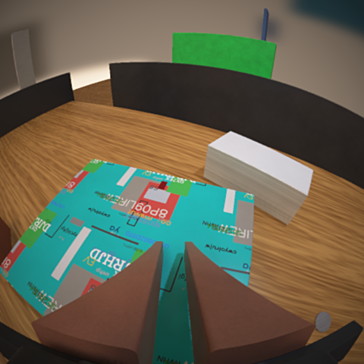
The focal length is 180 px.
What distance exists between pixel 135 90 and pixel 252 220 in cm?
68.8

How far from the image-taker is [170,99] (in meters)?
0.61

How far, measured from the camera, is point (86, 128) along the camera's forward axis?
35.8 cm

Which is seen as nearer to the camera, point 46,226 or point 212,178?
point 46,226

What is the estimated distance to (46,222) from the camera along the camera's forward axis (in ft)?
0.45

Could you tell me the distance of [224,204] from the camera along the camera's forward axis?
169mm

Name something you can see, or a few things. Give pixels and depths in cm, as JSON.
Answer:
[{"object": "coin", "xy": [322, 321], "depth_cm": 9.9}, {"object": "block", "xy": [259, 174], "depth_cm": 18.6}, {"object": "box", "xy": [120, 231], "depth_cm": 14.1}]

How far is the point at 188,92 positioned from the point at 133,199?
0.51 meters

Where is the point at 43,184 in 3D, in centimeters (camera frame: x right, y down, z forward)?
(-20.4, 0.4, 22.0)

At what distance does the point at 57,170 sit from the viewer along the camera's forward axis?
246 mm

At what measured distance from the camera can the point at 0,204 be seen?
0.591ft

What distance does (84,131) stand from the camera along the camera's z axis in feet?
1.14

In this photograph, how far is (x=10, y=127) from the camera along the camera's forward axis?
37.6 centimetres

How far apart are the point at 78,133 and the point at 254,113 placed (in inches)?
18.69

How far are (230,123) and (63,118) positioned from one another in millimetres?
503

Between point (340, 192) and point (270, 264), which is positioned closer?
point (270, 264)

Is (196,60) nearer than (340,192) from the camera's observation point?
No

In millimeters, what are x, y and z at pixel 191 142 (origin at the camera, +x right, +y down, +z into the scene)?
(17, -70, 319)
